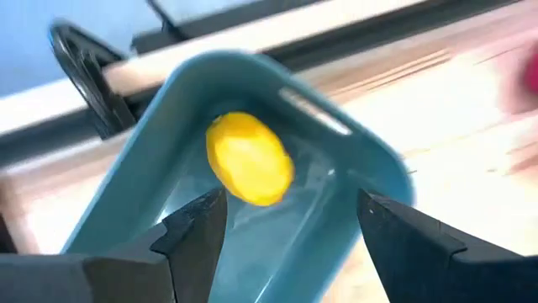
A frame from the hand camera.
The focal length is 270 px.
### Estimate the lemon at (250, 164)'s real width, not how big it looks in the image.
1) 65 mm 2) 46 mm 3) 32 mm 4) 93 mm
2

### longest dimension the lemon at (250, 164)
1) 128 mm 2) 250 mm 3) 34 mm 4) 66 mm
4

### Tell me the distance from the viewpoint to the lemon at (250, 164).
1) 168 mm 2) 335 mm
1

